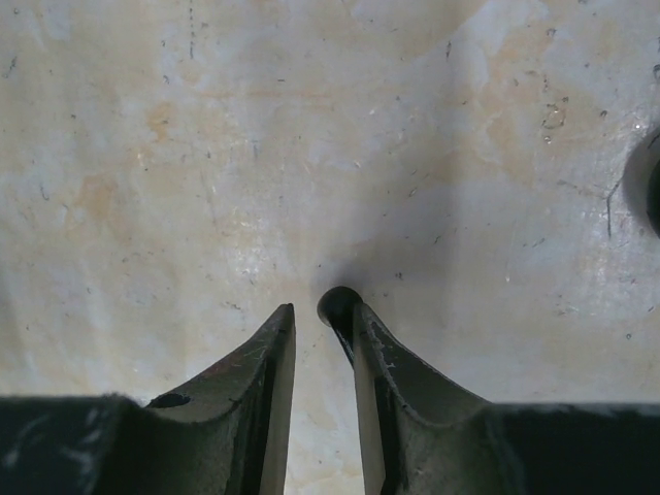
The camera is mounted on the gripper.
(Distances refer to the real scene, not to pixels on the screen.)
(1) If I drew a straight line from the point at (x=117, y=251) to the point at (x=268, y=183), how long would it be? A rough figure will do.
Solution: Around 8 cm, point to point.
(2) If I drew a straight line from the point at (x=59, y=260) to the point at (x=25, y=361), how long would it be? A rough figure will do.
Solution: Around 7 cm, point to point.
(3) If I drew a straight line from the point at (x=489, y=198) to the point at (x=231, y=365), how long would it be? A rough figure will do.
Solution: Around 9 cm, point to point.
